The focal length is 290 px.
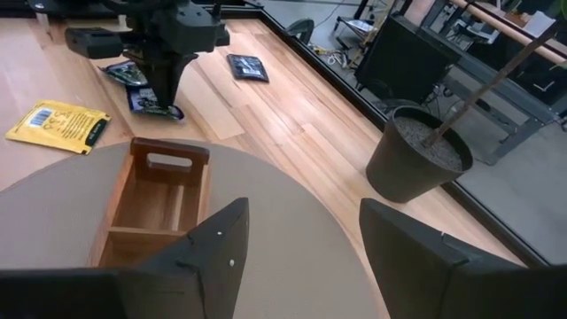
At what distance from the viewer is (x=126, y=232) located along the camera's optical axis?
21.6 centimetres

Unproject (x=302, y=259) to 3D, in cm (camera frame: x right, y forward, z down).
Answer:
(2.3, 30.5, 10.4)

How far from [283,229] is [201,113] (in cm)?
20.0

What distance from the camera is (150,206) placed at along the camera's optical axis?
0.28m

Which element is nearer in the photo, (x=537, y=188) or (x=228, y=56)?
(x=228, y=56)

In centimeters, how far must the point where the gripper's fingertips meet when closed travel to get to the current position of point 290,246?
21.3

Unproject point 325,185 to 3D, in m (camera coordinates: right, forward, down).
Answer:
(0.061, 0.391, 0.033)

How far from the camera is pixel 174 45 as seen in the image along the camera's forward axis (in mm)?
287

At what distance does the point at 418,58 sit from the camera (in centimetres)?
216.2

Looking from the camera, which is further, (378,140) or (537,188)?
(537,188)

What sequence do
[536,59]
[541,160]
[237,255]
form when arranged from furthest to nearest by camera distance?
1. [541,160]
2. [536,59]
3. [237,255]

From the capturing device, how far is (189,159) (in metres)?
0.28

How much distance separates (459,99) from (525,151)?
2.575 feet

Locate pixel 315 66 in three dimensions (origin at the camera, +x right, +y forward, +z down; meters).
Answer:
(0.073, 0.599, -0.198)

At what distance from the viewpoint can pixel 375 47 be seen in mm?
2344

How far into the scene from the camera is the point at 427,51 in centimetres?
211.1

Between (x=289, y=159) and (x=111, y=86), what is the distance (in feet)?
0.84

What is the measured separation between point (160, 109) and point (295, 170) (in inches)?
7.61

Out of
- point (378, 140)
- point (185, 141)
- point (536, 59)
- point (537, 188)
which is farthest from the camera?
point (537, 188)

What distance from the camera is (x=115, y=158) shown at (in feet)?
1.01

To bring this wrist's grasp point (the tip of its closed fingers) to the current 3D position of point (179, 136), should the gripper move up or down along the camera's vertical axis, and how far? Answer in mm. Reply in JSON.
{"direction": "up", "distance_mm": 49}

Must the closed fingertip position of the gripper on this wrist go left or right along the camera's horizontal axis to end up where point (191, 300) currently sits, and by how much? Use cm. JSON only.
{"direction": "left", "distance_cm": 2.7}

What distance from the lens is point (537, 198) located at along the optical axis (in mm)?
2234

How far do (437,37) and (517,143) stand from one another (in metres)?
1.03

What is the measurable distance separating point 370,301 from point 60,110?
15.74 inches

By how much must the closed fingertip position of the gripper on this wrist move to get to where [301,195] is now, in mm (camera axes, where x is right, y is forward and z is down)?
(16, 254, 25)

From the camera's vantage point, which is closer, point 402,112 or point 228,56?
point 402,112
